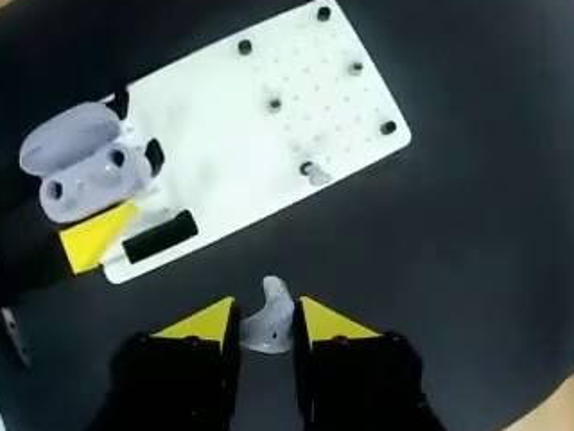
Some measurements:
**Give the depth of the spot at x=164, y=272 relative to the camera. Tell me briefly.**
From the lens, the spot at x=164, y=272 is about 315 mm away.

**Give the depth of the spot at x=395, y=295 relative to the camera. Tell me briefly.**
From the lens, the spot at x=395, y=295 is about 327 mm away.

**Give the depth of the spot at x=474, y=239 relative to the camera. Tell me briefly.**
From the lens, the spot at x=474, y=239 is about 330 mm away.

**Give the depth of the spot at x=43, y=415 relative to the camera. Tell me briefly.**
From the lens, the spot at x=43, y=415 is about 308 mm away.

